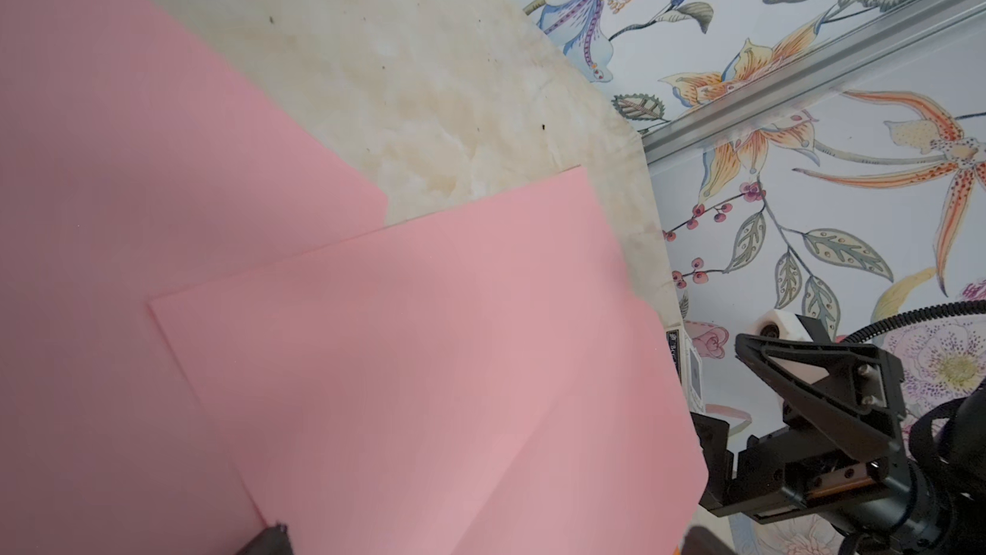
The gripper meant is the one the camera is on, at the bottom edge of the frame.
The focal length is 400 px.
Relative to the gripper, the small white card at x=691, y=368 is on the right.
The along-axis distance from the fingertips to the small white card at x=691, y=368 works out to 26.0 cm.
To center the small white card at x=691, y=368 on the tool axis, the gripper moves 19.5 cm to the right and 11.8 cm down.
